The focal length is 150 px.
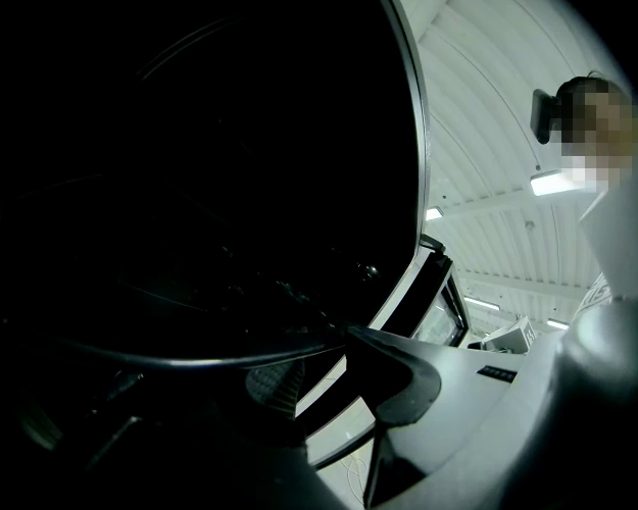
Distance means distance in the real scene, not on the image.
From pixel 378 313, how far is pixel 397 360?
0.197 meters

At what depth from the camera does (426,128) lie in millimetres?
79

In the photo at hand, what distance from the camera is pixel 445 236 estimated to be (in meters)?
2.468

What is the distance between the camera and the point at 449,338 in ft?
1.121

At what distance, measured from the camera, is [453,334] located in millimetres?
341

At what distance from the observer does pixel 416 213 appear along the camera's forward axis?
14.6 cm

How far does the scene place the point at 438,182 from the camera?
173.0 cm

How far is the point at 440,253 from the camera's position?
22.0 cm

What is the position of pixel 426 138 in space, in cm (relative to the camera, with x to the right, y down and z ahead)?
(8.3, -9.1, 8.8)

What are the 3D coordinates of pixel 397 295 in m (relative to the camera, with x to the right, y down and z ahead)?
(0.134, 0.069, 0.241)

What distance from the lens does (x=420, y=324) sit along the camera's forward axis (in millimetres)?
197

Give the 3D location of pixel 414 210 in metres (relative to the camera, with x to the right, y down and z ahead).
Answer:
(0.099, -0.046, 0.141)

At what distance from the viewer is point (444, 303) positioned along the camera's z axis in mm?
271

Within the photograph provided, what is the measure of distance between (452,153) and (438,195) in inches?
30.27
